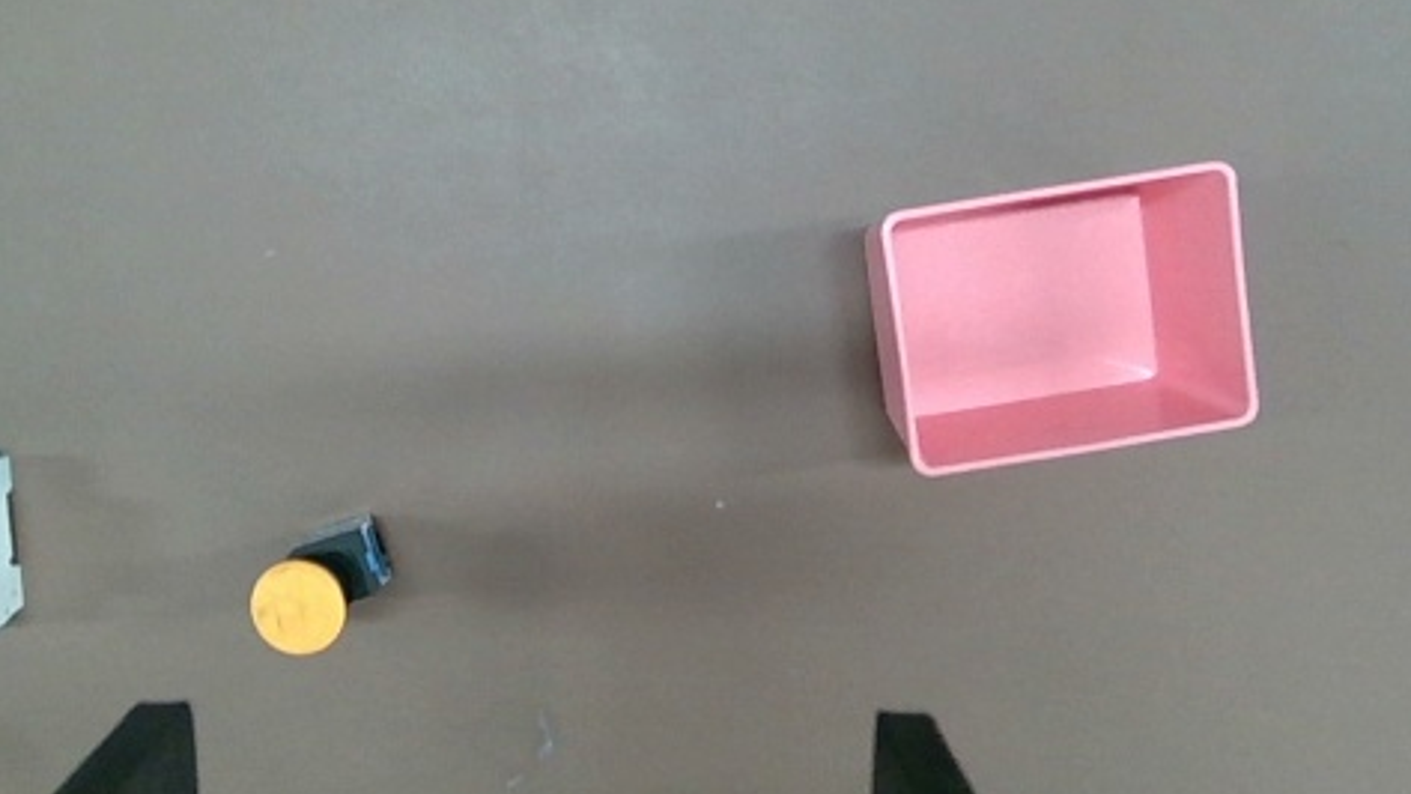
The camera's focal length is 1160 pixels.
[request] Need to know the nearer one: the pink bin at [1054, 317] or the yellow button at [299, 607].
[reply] the yellow button
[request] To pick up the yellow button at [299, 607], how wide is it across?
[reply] 39 mm
